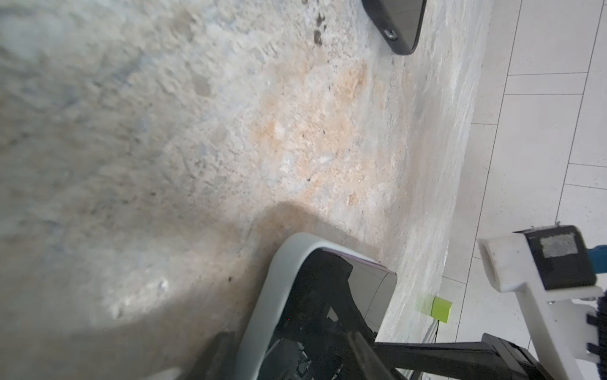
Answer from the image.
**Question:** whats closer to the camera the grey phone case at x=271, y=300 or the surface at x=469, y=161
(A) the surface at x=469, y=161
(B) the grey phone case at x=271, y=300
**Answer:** B

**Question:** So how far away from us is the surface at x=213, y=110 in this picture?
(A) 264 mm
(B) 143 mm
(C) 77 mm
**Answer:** C

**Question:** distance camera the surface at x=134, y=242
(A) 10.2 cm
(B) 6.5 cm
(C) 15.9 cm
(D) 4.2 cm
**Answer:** B

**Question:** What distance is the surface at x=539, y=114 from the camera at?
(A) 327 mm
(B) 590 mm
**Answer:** B

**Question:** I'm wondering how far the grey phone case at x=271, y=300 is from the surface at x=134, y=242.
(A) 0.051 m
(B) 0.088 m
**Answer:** A

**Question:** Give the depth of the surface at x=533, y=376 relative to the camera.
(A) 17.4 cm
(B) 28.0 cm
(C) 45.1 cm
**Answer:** A

